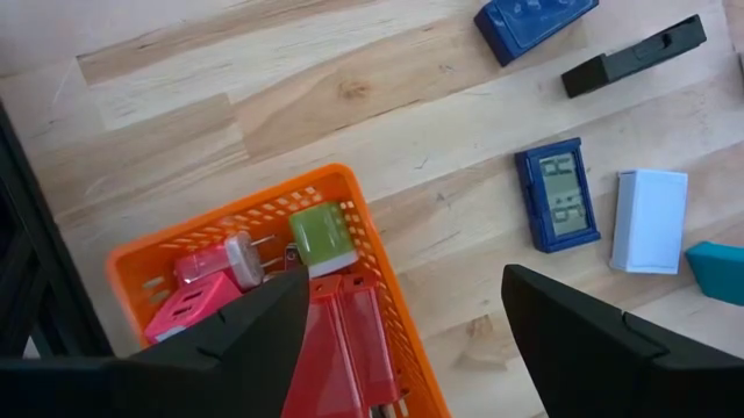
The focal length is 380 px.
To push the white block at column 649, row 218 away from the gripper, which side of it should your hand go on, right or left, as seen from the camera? left
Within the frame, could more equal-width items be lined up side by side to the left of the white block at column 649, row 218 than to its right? yes
